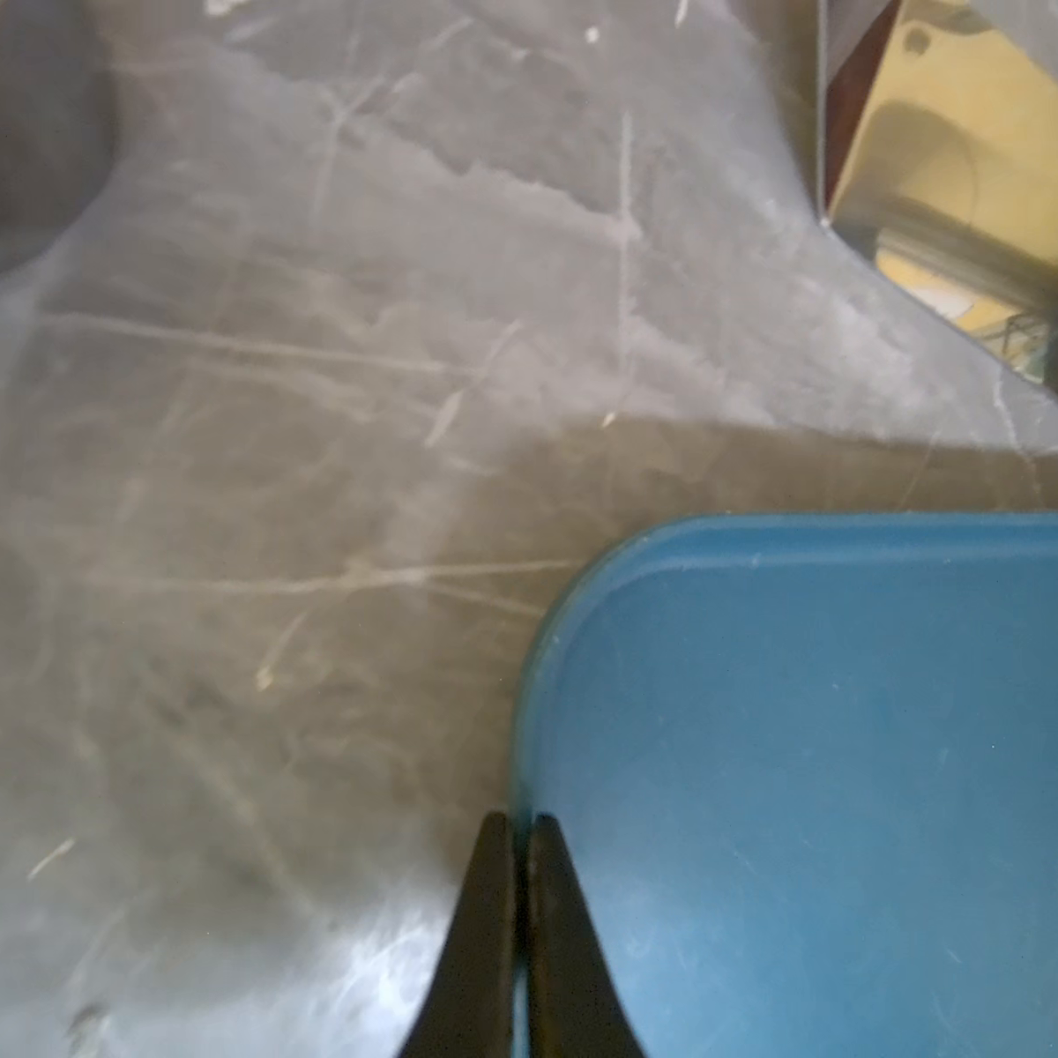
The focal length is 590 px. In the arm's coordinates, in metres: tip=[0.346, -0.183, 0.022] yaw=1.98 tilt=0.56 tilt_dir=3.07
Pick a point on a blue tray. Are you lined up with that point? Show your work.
Blue tray: pixel (937, 773)
Where the gripper would land: (484, 798)
Gap right in the image ≈ 0.112 m
Gap up in the image ≈ -0.008 m (as if seen from straight overhead; perspective puts the point's pixel above the landing spot)
Image right, in the arm's axes = (cos(yaw), sin(yaw)) = (cos(1.98), sin(1.98)) = (-0.398, 0.917)
Image up, in the arm's axes = (-sin(yaw), cos(yaw)) = (-0.917, -0.398)
Move = gap right · image right + gap up · image up = 0.112 · (-0.398, 0.917) + (-0.008) · (-0.917, -0.398) = (-0.037, 0.106) m
Target = tip + move = (0.346, -0.183) + (-0.037, 0.106) = (0.309, -0.077) m
Distance to move = √((-0.037)² + 0.106²) = 0.112 m
Lined up (within 0.02 m)? 0.112 ≥ 0.02, so no
